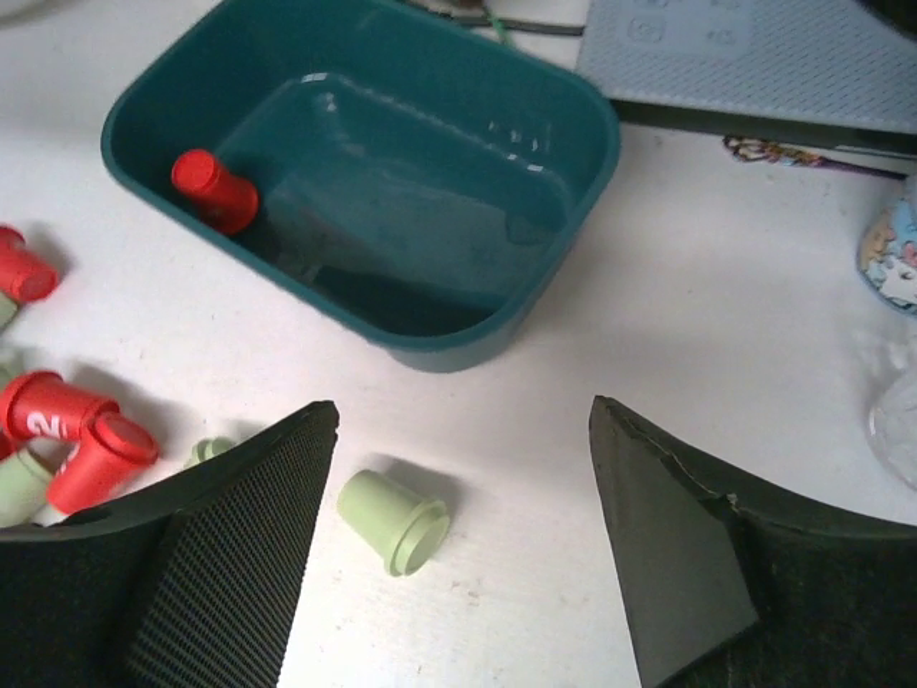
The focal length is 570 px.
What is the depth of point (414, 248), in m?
0.312
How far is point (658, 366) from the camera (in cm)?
27.6
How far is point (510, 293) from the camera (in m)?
0.295
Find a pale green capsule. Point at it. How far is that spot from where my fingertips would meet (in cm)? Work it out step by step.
Where the fingertips would meet: pixel (441, 415), depth ≈ 14.9 cm
Pale green capsule: pixel (391, 521), depth ≈ 22.9 cm
Ahead = object depth - fingertip depth = 22.9 - 14.9 = 8.0 cm
Right of the fingertips ≈ -2.3 cm
Down from the fingertips ≈ 5.3 cm
Straight-line distance = √(ahead² + right² + down²) = √(8.0² + (-2.3)² + 5.3²) = 9.9 cm
